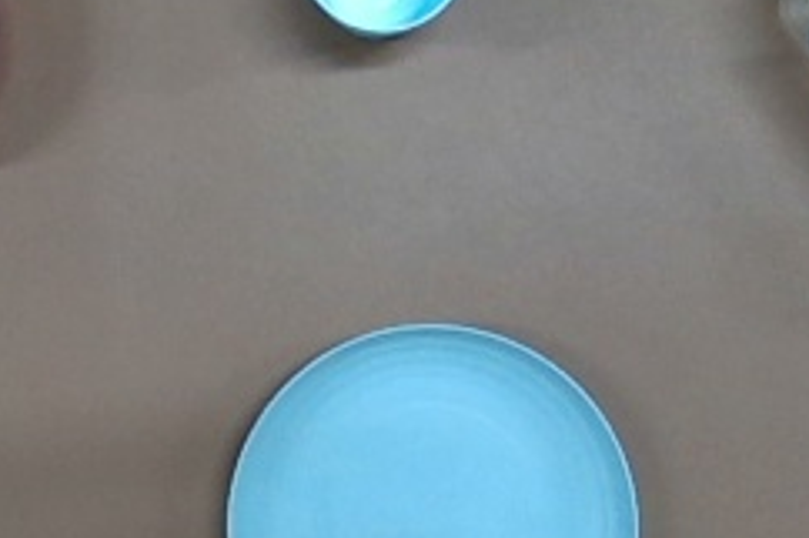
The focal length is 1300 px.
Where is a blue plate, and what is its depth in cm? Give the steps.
Pixel: (432, 509)
Edges: (228, 527), (636, 527)
Apparent size = 636 - 228 = 408 px
Physical size: about 20.1 cm
Distance from the camera = focal length * physical size / apparent size = 1300 * 20.1 / 408 = 64.0 cm
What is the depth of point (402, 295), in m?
0.65
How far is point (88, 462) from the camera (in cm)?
66.0
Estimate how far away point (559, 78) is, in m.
0.65
